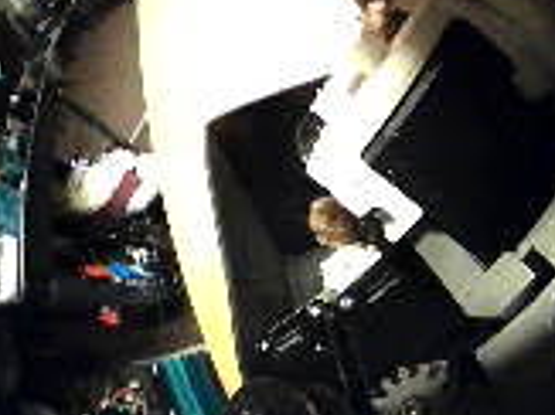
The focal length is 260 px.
Query: Check which of the point at [212, 352] and the point at [120, 233] is farther from the camera.
Result: The point at [120, 233]
Query: Between the point at [83, 22] and the point at [32, 134], how far is it?
Result: 365.0 cm
Query: What's the z-distance of the point at [110, 5] from the camera?
Result: 231.8 cm
Query: Report the depth value at the point at [178, 18].
Result: 69.5 cm
